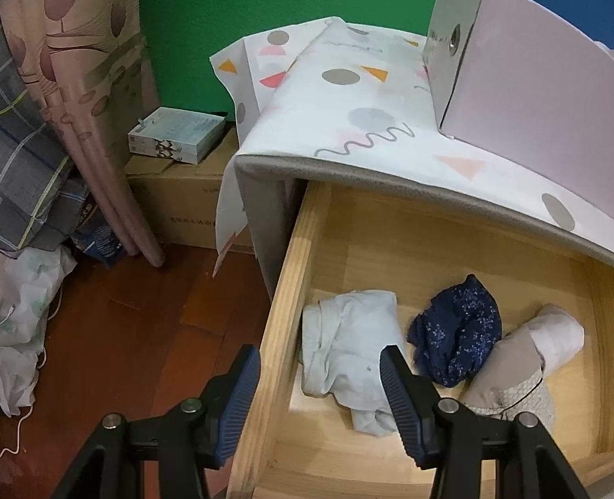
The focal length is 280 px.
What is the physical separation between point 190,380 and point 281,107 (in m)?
0.53

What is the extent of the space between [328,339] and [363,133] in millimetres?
143

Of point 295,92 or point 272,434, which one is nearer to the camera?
point 272,434

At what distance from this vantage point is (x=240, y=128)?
15.13 inches

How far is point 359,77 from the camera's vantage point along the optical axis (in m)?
0.21

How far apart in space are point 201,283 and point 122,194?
0.28 m

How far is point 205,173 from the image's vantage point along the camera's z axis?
1.565 feet

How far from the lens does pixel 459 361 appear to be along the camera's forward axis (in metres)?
0.19

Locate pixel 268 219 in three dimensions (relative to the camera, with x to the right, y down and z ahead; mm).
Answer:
(-28, -22, 202)

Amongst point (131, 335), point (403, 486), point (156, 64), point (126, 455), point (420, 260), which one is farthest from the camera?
point (131, 335)

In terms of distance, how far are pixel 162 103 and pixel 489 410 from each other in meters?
0.78

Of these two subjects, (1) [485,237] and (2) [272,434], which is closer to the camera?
(2) [272,434]

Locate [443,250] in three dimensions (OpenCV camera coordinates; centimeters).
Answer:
(14.8, -0.1, 28.2)

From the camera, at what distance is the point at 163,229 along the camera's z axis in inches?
24.33

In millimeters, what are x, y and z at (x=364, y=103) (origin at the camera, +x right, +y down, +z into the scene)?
(39, -105, 180)

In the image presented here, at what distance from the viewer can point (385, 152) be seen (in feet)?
0.49

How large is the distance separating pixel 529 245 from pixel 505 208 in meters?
0.23

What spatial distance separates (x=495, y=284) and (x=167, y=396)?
0.60 metres

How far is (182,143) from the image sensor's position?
479 millimetres

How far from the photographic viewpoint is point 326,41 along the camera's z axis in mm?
257

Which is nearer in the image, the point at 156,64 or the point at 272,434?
the point at 272,434

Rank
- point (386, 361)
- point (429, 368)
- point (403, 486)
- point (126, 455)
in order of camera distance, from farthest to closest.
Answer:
point (429, 368)
point (403, 486)
point (386, 361)
point (126, 455)

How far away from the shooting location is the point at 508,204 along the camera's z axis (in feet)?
0.43
